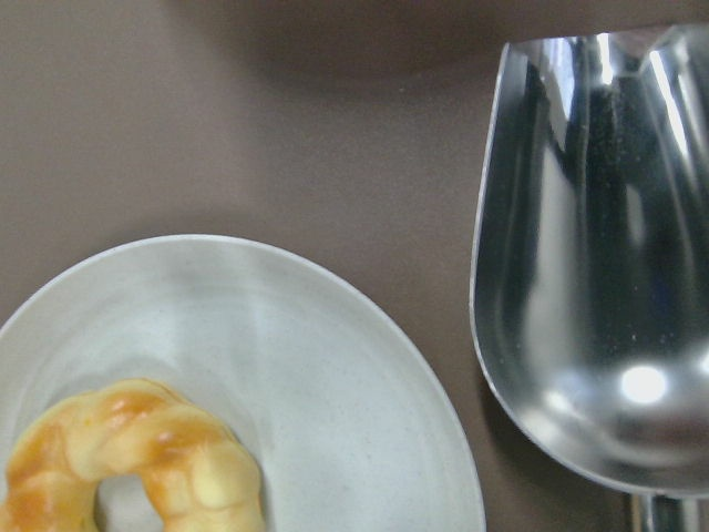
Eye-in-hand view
Report the depth value at the spot at (153, 450). I need it in millimetres. No need to be exact. Leave out the unit.
178

Report the depth value at the spot at (510, 316). I need it in millimetres. No need to be exact. Leave out the unit.
168

Report the depth value at the spot at (68, 100). I need it in millimetres. No need to be exact. Leave out the unit.
219

Report the depth value at the spot at (80, 379). I need it in millimetres. No need to be exact. Leave out the unit.
208

Report the depth value at the spot at (595, 131). I need it in millimetres. No need to be exact. Leave out the unit.
176

